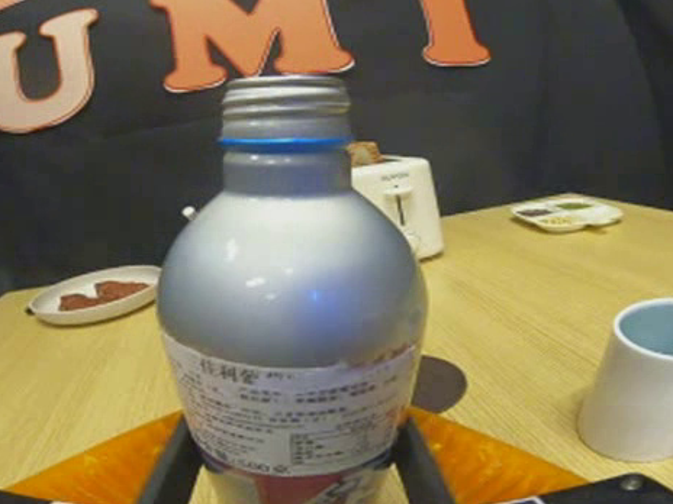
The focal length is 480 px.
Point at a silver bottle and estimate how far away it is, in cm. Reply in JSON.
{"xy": [293, 290], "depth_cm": 8.9}
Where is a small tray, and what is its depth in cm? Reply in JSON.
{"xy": [567, 215], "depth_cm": 59.5}
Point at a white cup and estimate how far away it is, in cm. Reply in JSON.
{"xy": [669, 380], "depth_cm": 13.6}
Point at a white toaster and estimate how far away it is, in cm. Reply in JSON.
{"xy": [402, 204], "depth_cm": 55.5}
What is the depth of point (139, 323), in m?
0.497
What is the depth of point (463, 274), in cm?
48.4
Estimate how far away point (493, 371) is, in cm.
29.2
